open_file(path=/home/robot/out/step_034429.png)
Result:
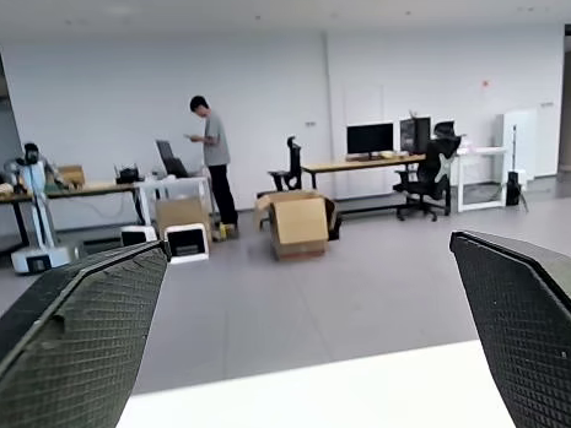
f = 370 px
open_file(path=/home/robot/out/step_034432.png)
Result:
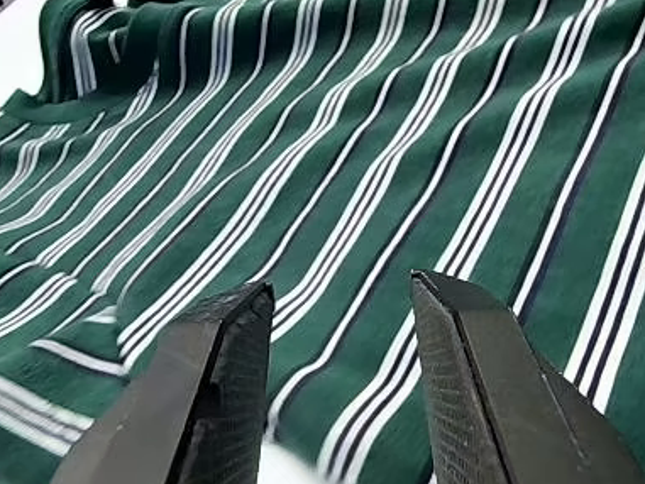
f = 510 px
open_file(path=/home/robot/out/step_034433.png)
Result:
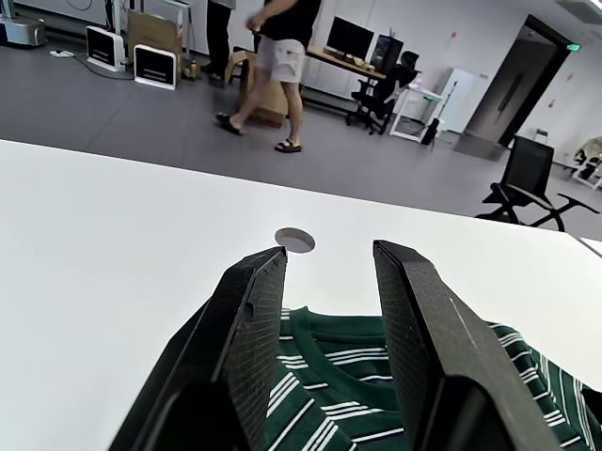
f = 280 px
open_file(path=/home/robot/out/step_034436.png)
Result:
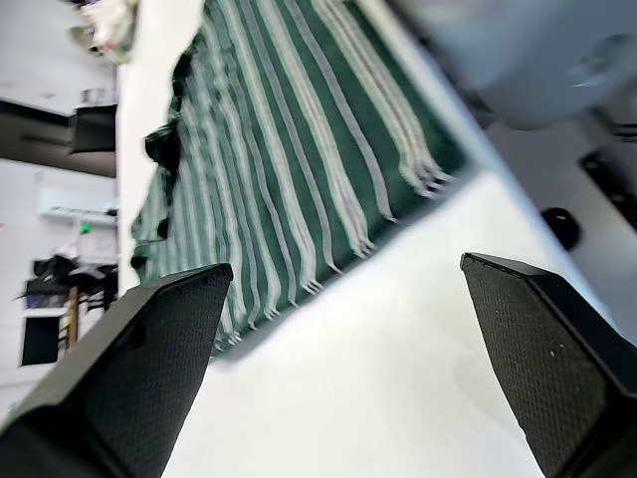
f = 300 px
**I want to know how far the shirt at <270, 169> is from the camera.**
About 20.4 cm from the camera.

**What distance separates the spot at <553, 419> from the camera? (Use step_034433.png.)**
Somewhere near 26.4 cm.

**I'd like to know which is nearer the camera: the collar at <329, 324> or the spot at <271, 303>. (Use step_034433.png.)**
Should be the spot at <271, 303>.

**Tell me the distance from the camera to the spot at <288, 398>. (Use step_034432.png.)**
15.5 cm from the camera.

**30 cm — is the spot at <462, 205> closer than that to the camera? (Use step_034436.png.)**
Yes.

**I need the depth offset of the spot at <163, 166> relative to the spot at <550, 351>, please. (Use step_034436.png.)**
That's about 33.1 cm.

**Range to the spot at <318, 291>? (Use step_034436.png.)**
The camera is 16.7 cm from the spot at <318, 291>.

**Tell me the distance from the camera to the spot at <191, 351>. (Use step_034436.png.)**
Around 7.7 cm.

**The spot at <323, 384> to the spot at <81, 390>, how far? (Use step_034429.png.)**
Best guess: 36.8 cm.

